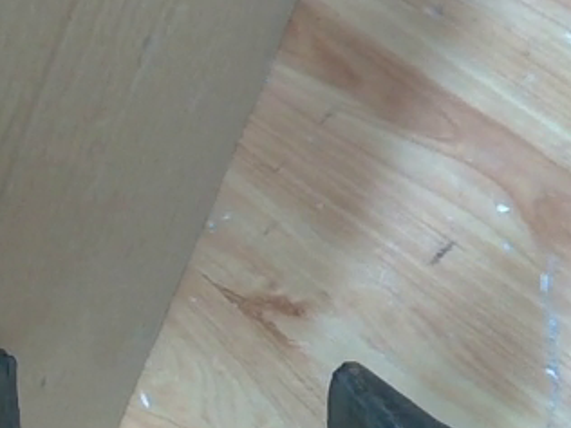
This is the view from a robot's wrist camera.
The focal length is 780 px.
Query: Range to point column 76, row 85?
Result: Roughly 13.1 centimeters from the viewpoint.
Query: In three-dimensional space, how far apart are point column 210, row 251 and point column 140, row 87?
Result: Best guess: 6.8 centimeters.
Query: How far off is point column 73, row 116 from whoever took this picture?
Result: I'd estimate 13.3 centimeters.
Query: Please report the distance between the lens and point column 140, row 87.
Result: I'd say 14.9 centimeters.
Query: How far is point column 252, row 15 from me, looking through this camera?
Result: Looks like 18.2 centimeters.
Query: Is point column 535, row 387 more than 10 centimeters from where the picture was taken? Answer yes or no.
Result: Yes.
